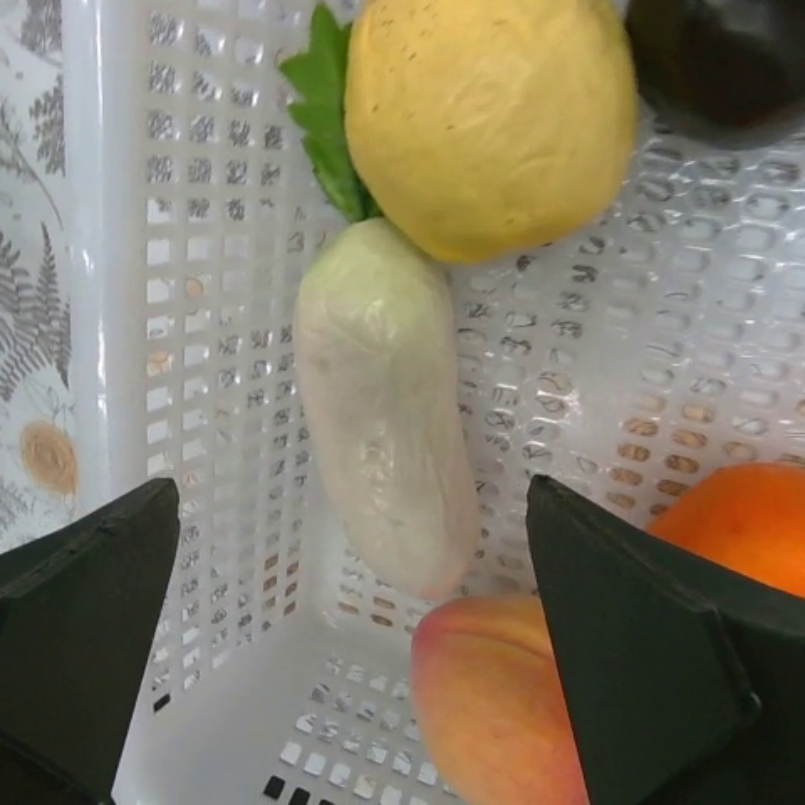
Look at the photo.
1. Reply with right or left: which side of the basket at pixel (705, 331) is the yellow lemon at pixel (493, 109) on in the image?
left
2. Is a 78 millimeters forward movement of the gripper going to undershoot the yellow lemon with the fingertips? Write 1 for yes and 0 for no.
0
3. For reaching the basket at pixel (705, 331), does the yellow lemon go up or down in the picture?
down
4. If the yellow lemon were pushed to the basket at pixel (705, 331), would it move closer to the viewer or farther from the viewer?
farther
